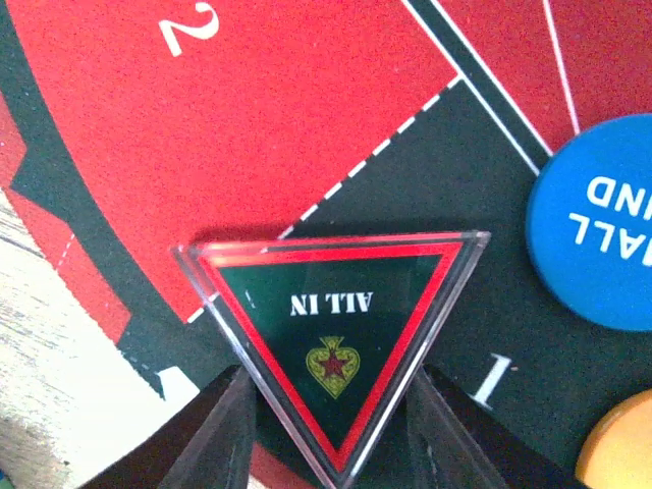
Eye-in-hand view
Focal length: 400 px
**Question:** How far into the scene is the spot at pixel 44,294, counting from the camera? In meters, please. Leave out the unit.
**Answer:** 0.101

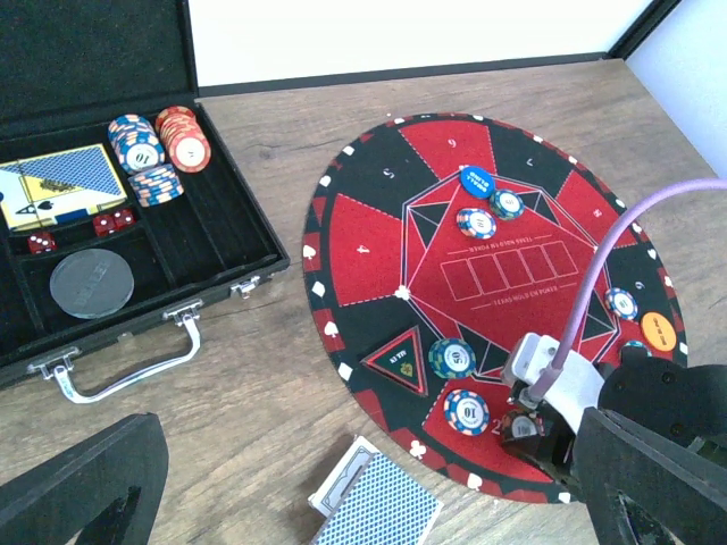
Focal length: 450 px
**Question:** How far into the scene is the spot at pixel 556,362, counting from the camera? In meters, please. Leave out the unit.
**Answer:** 0.313

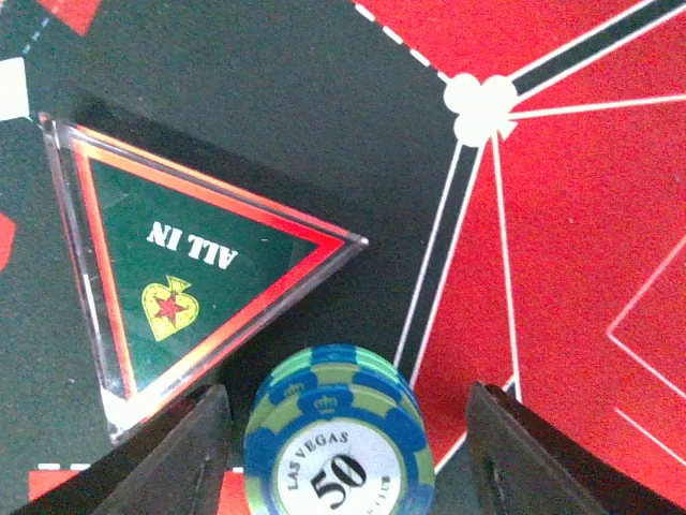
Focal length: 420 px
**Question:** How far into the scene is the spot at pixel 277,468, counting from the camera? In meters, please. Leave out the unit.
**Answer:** 0.085

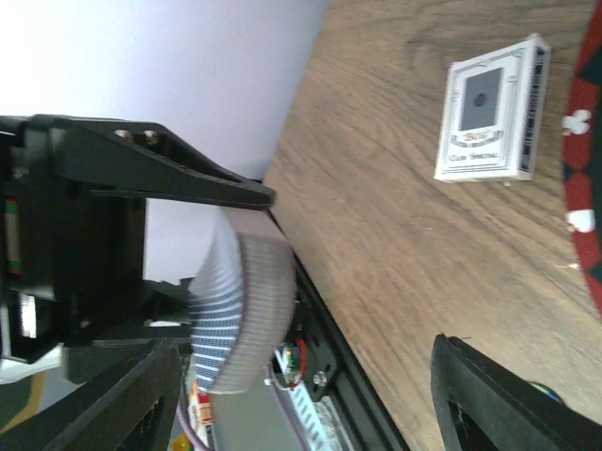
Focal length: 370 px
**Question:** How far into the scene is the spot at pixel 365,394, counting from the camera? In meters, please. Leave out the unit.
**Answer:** 0.351

